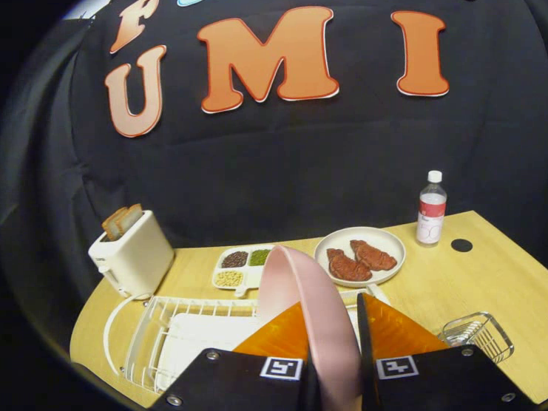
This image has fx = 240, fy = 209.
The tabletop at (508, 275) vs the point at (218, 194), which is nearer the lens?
The tabletop at (508, 275)
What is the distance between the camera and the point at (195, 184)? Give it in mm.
699 mm
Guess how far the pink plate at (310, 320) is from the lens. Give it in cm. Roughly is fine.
9 cm
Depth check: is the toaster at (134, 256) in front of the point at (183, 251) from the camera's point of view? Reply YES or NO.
YES
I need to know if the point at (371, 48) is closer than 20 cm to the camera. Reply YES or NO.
NO
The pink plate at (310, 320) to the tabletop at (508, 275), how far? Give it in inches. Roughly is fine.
20 in
